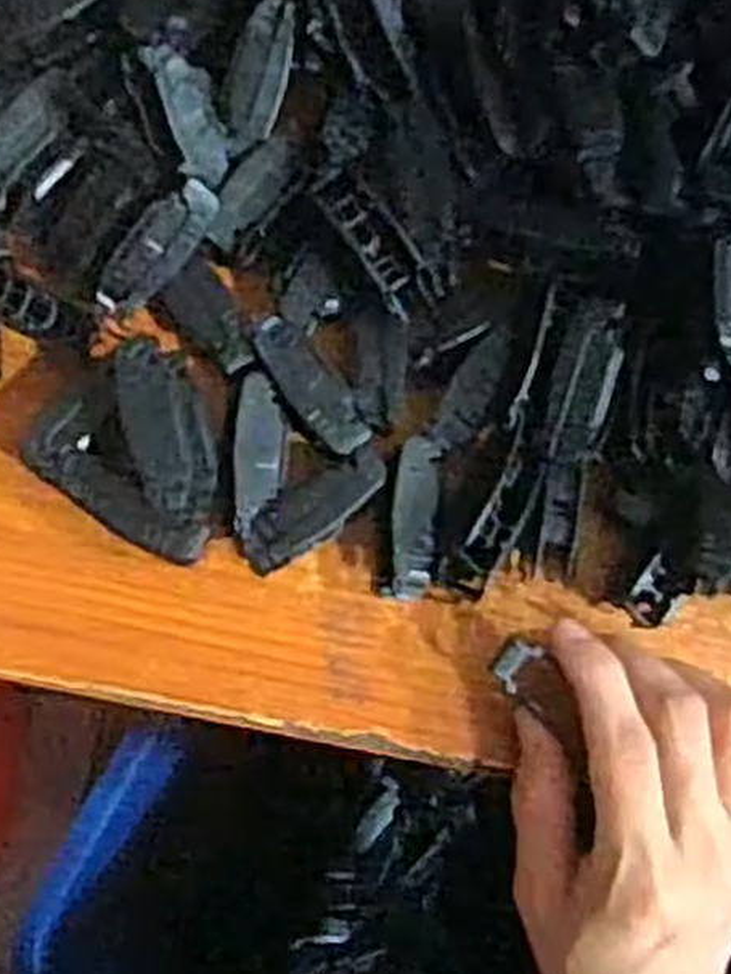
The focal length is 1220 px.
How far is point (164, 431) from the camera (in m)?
0.347
